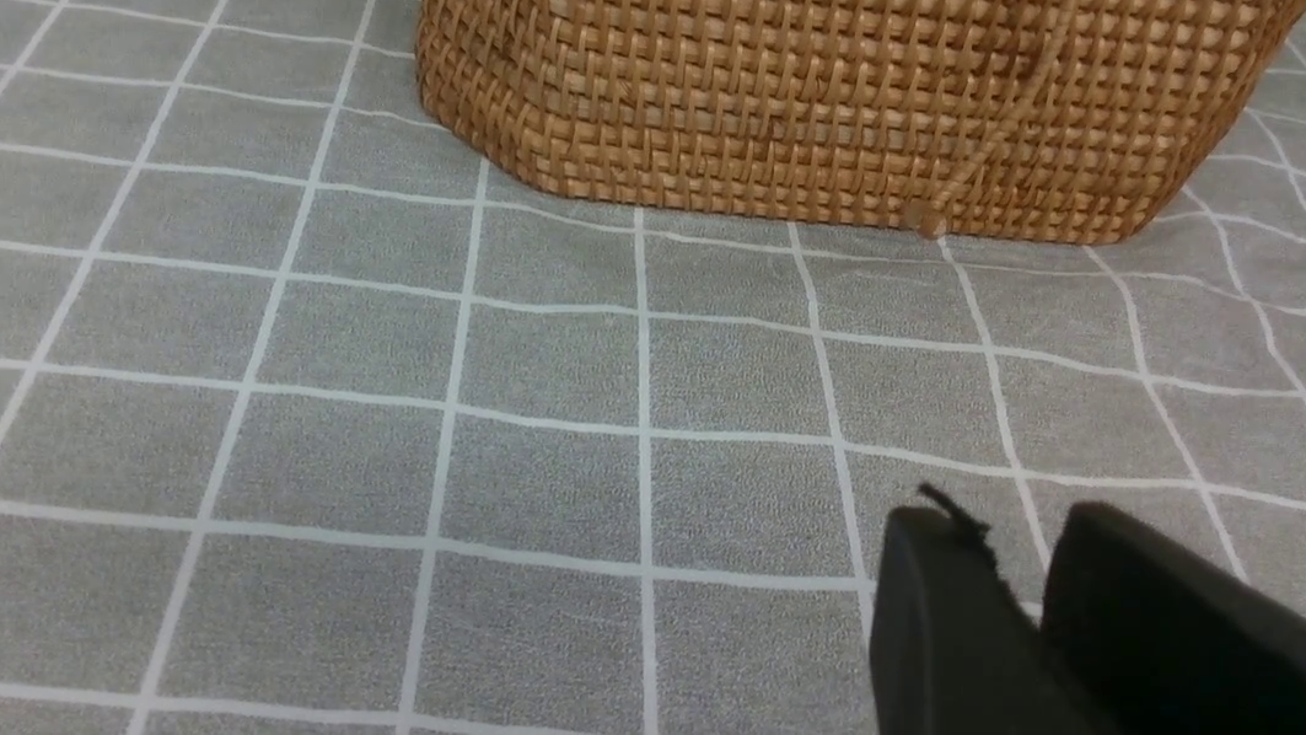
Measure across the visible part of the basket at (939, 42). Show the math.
True span ≈ 24.7 cm
Edge pixels: (417, 46), (1277, 46)
Span in the image = 1277 - 417 = 860 px
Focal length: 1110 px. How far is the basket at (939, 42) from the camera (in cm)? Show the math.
Distance = focal length · true span / span in the image = 1110 · 24.7 / 860 = 31.9 cm
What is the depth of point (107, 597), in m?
0.221
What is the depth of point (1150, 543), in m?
0.104
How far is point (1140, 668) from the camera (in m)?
0.100
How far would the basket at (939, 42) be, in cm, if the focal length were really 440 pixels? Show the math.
Distance = focal length · true span / span in the image = 440 · 24.7 / 860 = 12.6 cm
